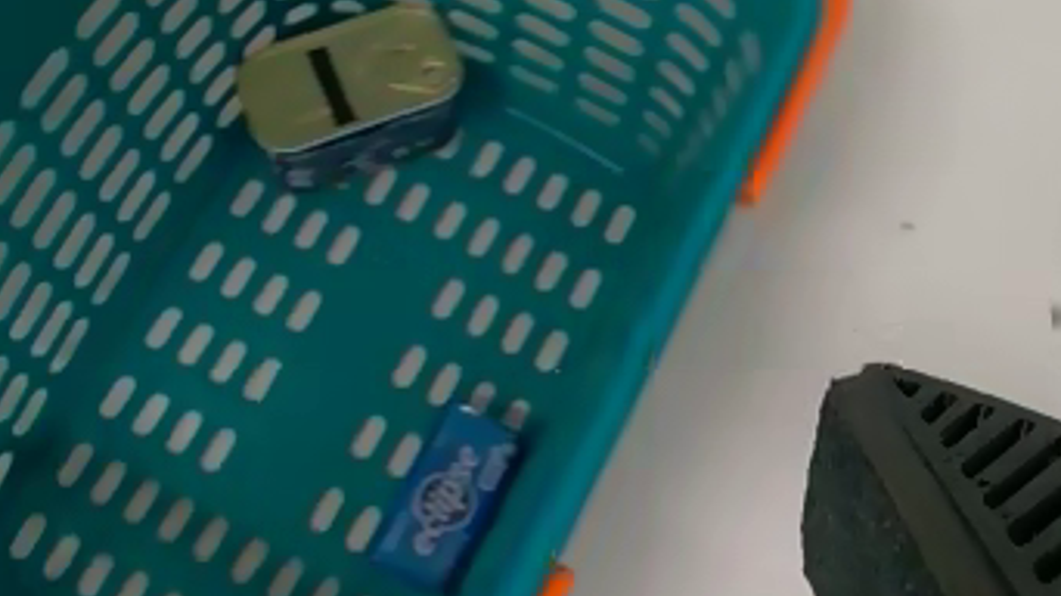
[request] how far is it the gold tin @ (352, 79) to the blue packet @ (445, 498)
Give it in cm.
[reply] It's about 19.5 centimeters.
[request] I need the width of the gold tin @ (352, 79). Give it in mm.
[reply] I'd put it at 67 millimeters.
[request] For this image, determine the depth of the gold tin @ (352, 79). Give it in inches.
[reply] Close to 21.9 inches.
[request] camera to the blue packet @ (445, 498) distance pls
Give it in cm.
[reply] It's about 51.4 centimeters away.
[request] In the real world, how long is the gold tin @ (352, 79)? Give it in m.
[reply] I make the gold tin @ (352, 79) about 0.103 meters.
